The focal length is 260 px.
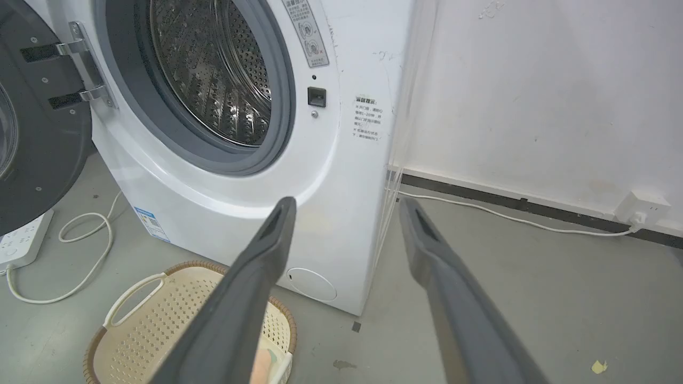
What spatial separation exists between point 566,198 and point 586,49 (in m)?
0.424

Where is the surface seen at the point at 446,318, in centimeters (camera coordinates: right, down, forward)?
(2.7, 3.4, 6.6)

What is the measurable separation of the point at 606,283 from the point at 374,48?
0.866m

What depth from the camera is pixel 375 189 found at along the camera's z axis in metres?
0.334

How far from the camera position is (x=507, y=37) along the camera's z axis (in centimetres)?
60.8

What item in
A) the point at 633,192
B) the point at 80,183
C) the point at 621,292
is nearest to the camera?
the point at 621,292

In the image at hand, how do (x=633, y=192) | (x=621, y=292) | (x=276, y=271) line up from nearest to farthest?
(x=276, y=271) < (x=621, y=292) < (x=633, y=192)

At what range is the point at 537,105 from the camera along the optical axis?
2.186 feet

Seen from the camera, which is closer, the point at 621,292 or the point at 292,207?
the point at 292,207

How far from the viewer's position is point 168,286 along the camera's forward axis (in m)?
0.493

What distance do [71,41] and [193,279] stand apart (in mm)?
458

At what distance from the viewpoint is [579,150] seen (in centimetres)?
69.0

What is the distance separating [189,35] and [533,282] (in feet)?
3.147

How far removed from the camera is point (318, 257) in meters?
0.473

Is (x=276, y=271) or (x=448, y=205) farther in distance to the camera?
(x=448, y=205)

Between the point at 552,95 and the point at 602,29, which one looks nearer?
the point at 602,29

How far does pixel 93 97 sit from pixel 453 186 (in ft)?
3.057

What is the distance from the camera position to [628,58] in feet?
1.801

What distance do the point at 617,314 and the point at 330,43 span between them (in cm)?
87.2

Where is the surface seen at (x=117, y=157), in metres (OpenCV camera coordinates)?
(-0.460, -0.064, 0.526)

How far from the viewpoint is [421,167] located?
2.915ft

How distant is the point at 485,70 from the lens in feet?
2.179

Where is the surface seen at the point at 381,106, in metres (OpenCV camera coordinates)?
(0.043, -0.085, 0.270)
